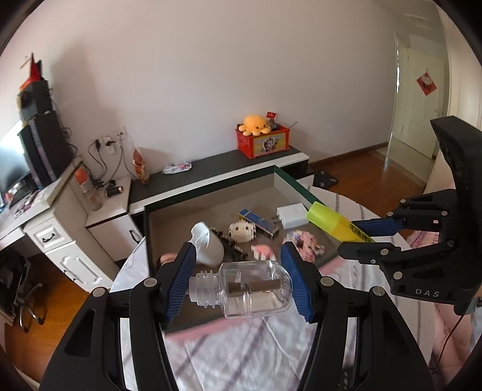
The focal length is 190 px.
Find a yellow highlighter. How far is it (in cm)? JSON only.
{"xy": [322, 216], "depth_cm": 15.7}
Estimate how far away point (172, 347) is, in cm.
17.1
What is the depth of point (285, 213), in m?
0.316
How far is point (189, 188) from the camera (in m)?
1.000
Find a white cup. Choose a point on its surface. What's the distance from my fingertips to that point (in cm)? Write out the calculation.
Where the fingertips would meet: at (236, 246), depth ≈ 13.1 cm
White cup: at (210, 250), depth ≈ 24.4 cm
Forward = object depth - fingertip depth = 24.4 - 13.1 = 11.3 cm
Right of the fingertips ≈ -3.6 cm
Down from the fingertips ≈ 3.6 cm
Total distance = √(forward² + right² + down²) = √(11.3² + (-3.6)² + 3.6²) = 12.4 cm
